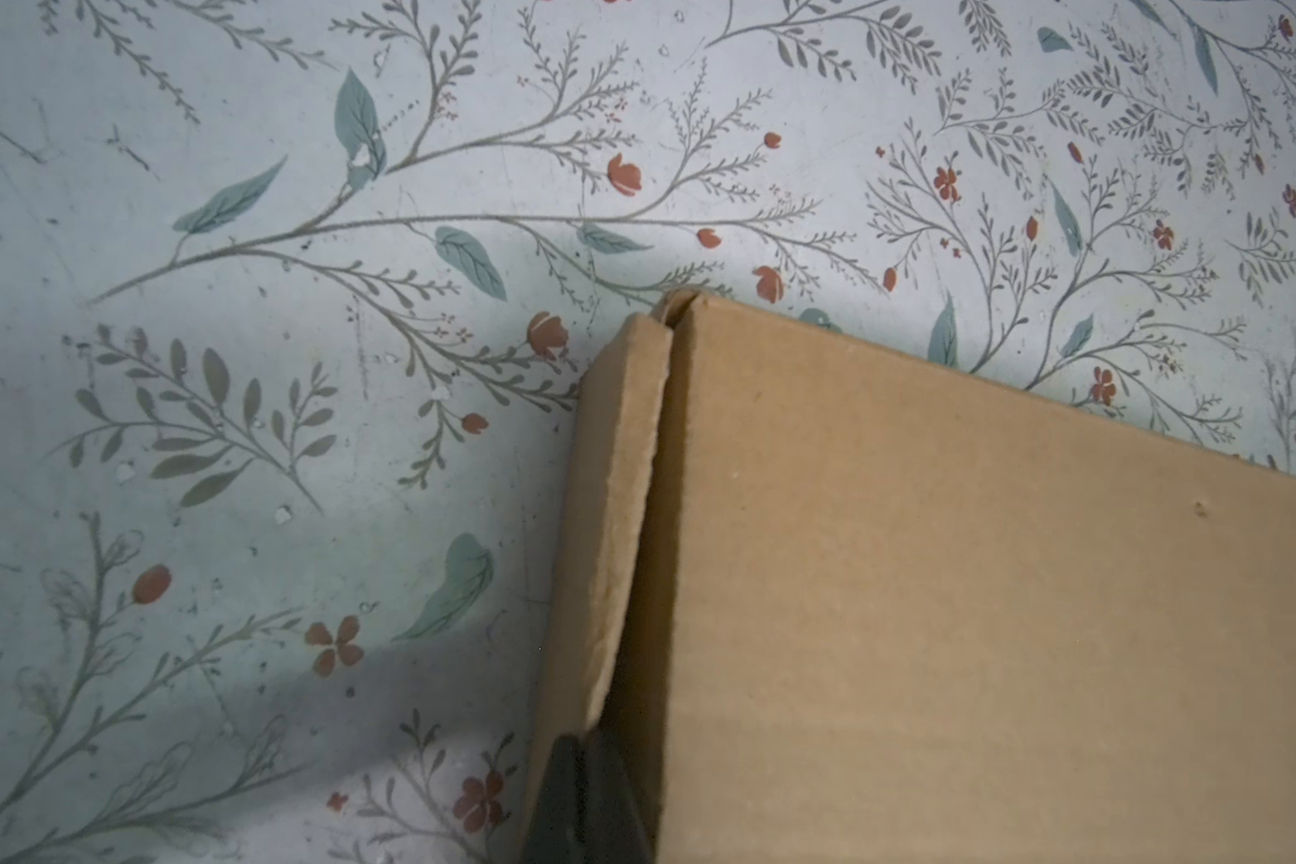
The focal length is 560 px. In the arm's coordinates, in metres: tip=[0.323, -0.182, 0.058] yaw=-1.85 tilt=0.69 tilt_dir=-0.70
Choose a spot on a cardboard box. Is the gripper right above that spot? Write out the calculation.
Cardboard box: pixel (963, 643)
Spot straight below the gripper: (512, 698)
Error right in the image ≈ 0.098 m
Error up in the image ≈ 0.014 m
Image right, in the arm's axes = (cos(yaw), sin(yaw)) = (cos(-1.85), sin(-1.85)) = (-0.276, -0.961)
Image up, in the arm's axes = (-sin(yaw), cos(yaw)) = (0.961, -0.276)
Move = error right · image right + error up · image up = 0.098 · (-0.276, -0.961) + 0.014 · (0.961, -0.276) = (-0.014, -0.098) m
Target = tip + move = (0.323, -0.182) + (-0.014, -0.098) = (0.309, -0.280) m
Length of the move = √((-0.014)² + (-0.098)²) = 0.099 m
Lined up (within 0.02 m)? 0.099 ≥ 0.02, so no
